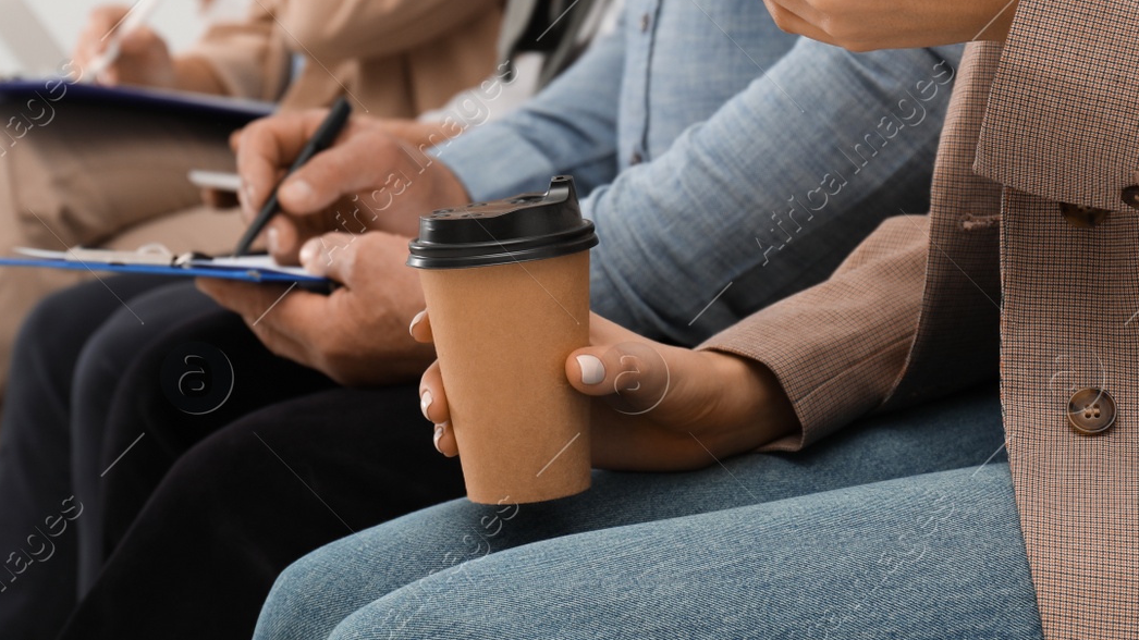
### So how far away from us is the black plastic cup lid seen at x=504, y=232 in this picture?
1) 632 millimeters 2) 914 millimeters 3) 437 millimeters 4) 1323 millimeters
2) 914 millimeters

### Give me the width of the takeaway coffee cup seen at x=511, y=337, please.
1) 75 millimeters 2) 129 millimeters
1) 75 millimeters

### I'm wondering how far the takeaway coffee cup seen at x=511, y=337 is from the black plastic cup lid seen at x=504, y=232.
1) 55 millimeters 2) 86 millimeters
1) 55 millimeters

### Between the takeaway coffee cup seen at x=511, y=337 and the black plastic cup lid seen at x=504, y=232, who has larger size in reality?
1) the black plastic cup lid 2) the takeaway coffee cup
2) the takeaway coffee cup

